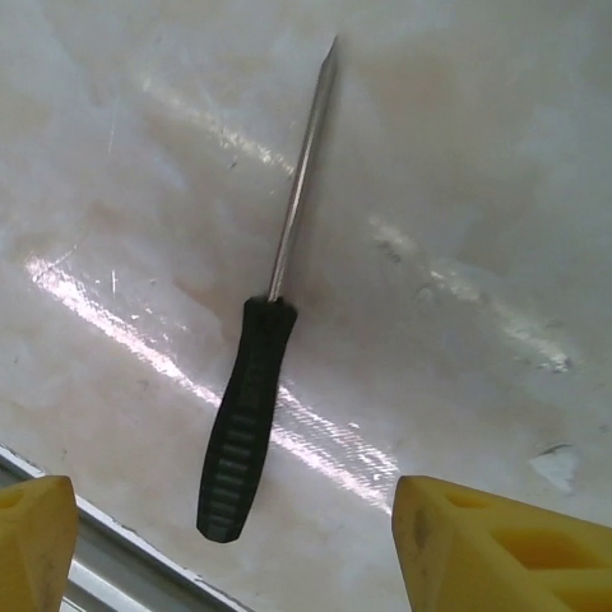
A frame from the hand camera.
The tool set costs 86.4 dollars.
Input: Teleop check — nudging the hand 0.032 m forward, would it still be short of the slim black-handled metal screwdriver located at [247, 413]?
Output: yep
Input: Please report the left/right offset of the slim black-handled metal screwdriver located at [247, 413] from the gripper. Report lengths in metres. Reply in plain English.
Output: Seen from the wrist camera, the slim black-handled metal screwdriver located at [247, 413] is offset from the fingertips by 0.004 m to the right.
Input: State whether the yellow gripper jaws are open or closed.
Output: Open
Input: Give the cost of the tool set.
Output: 86.4 dollars
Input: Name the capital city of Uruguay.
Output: Montevideo
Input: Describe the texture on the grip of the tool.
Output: Raised crosswise ridges
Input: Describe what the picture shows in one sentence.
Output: A dark-handled screwdriver lies on a shiny, pale marbled surface, with two yellow gripper jaws at the bottom corners.
